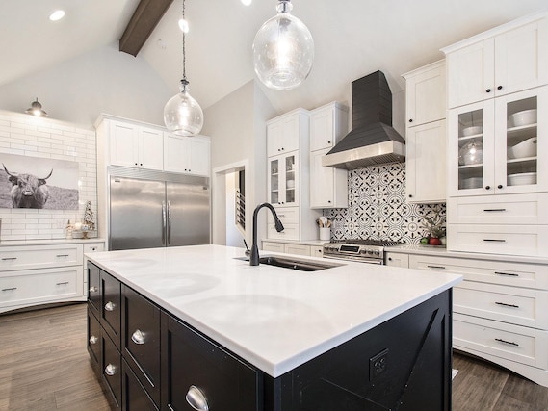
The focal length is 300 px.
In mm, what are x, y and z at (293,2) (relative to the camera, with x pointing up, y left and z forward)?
(2216, -210, 3235)

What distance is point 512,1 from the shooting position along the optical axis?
238cm

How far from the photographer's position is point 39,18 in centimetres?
289

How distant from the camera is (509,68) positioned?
7.46 ft

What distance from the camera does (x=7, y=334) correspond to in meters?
2.95

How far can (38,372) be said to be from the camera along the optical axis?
2224 millimetres

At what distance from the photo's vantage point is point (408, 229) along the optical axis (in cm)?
332

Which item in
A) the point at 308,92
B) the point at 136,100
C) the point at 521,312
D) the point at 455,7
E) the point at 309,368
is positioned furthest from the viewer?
the point at 136,100

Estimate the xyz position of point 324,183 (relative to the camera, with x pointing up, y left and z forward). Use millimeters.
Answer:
(288, -649, 3858)

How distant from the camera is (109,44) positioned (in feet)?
15.5

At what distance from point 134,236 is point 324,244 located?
277cm

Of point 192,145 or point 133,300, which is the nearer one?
point 133,300

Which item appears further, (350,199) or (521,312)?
(350,199)

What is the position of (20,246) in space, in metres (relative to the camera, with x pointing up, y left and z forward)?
(-0.50, 3.05, 3.52)

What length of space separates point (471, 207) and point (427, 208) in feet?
2.35

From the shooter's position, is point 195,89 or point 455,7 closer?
point 455,7

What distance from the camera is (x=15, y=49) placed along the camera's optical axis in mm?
3213

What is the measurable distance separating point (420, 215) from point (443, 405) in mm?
2200

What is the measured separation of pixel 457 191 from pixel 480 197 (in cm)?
17

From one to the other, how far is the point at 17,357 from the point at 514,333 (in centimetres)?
392

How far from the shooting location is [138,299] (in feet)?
4.20

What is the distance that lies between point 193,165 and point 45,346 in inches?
125

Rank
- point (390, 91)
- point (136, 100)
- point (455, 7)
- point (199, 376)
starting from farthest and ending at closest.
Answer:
point (136, 100) > point (390, 91) > point (455, 7) > point (199, 376)
